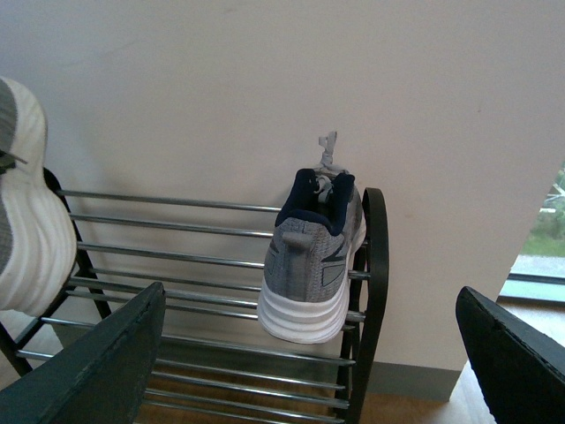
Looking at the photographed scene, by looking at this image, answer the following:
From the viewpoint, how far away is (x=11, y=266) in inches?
12.01

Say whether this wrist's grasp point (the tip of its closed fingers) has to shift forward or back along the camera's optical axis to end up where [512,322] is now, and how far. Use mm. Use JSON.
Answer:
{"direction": "back", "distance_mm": 20}

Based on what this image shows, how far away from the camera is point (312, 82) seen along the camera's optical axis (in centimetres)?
44.2

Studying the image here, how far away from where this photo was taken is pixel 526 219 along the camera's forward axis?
520 mm

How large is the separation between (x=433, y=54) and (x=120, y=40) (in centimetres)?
38.5

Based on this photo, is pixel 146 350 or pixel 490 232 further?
pixel 490 232

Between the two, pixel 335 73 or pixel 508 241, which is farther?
pixel 508 241

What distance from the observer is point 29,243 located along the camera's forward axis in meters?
0.320

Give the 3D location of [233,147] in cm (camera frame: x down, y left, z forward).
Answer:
(-9.9, 7.1, 50.5)

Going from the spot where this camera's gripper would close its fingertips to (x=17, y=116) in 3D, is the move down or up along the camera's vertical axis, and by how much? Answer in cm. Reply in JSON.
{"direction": "up", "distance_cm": 11.8}

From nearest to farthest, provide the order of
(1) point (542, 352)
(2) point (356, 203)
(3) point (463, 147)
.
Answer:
(1) point (542, 352) < (2) point (356, 203) < (3) point (463, 147)

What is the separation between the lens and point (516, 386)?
0.076m

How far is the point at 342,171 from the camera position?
1.177 feet

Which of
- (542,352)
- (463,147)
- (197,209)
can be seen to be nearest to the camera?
(542,352)

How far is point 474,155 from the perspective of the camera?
0.474m

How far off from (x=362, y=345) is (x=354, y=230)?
13.2 centimetres

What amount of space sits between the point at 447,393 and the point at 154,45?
88.0 centimetres

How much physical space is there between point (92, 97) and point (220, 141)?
18.7 cm

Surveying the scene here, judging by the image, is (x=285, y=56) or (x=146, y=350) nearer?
(x=146, y=350)

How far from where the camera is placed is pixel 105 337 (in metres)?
0.074

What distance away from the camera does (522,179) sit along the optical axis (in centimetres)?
48.6

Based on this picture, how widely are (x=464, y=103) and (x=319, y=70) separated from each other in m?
0.188

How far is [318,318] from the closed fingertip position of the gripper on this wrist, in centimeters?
20.1

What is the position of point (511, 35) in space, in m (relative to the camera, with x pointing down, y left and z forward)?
(-0.204, -0.258, 0.393)

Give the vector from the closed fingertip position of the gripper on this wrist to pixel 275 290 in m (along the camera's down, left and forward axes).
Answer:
(0.038, 0.014, 0.189)

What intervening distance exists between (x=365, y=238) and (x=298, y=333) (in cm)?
16.2

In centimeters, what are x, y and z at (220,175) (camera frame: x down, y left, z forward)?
(-6.2, 9.4, 53.0)
